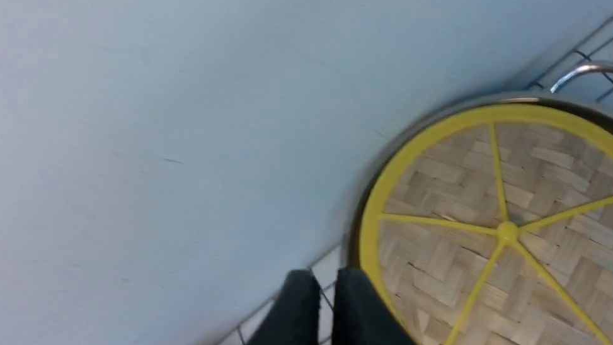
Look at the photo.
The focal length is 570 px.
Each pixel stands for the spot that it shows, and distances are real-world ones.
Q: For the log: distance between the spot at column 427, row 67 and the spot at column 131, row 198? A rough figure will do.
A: My estimate is 221 mm.
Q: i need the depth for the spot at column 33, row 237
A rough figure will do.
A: That's 325 mm.
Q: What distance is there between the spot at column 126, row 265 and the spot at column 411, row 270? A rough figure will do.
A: 201 mm
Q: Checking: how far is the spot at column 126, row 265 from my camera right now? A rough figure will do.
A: The spot at column 126, row 265 sits about 387 mm away.
